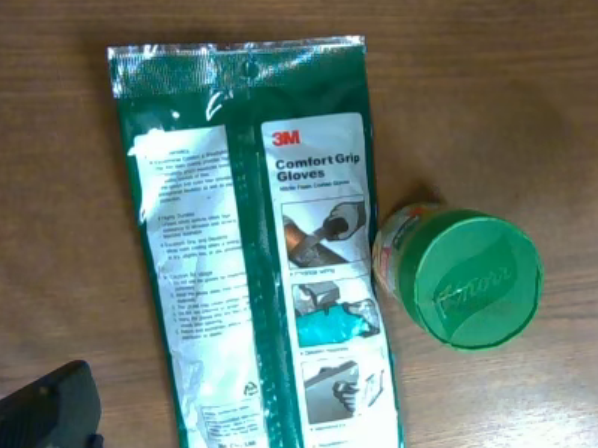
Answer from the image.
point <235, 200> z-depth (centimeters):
28
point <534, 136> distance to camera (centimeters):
30
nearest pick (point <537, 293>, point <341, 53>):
point <537, 293>
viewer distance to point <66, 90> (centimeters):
28
